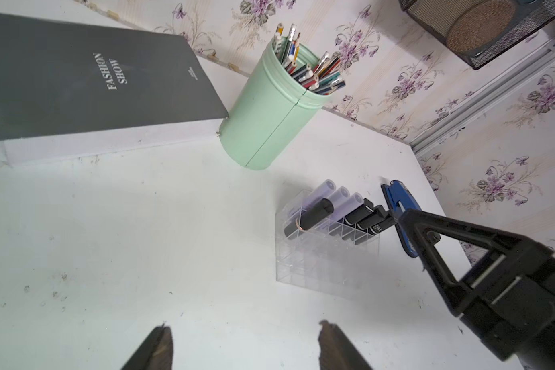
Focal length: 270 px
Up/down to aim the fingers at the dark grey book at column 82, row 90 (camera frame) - Up.
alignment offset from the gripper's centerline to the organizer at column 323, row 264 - 11.5 centimeters right, then 19.8 centimeters down.
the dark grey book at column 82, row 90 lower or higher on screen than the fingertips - Higher.
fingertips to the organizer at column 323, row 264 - 34.1 centimeters.
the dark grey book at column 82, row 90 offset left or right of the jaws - 18.9 centimeters left.
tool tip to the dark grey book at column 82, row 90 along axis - 25.9 centimeters.
